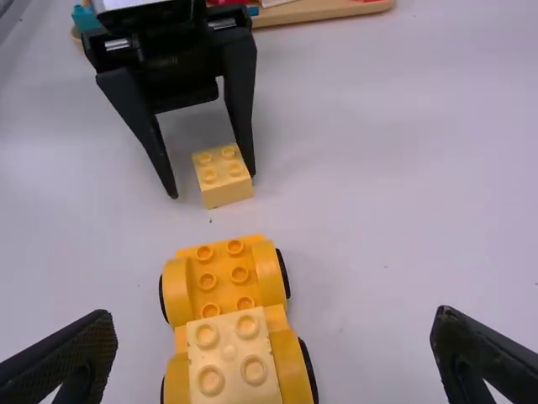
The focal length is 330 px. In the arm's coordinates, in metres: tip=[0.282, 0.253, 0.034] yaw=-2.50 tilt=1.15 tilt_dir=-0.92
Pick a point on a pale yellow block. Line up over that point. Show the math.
Pale yellow block: pixel (232, 369)
Spot straight below the gripper: (276, 361)
Error right in the picture ≈ -0.016 m
Error up in the picture ≈ -0.003 m
Picture right, in the arm's axes = (cos(yaw), sin(yaw)) = (cos(-2.50), sin(-2.50)) = (-0.801, -0.598)
Picture up, in the arm's axes = (-sin(yaw), cos(yaw)) = (0.598, -0.801)
Move = error right · picture right + error up · picture up = -0.016 · (-0.801, -0.598) + (-0.003) · (0.598, -0.801) = (0.011, 0.012) m
New position = tip + move = (0.282, 0.253) + (0.011, 0.012) = (0.293, 0.265) m
Distance to move = √(0.011² + 0.012²) = 0.016 m
Lined up to begin with (within 0.02 m)? 0.016 < 0.02, so yes
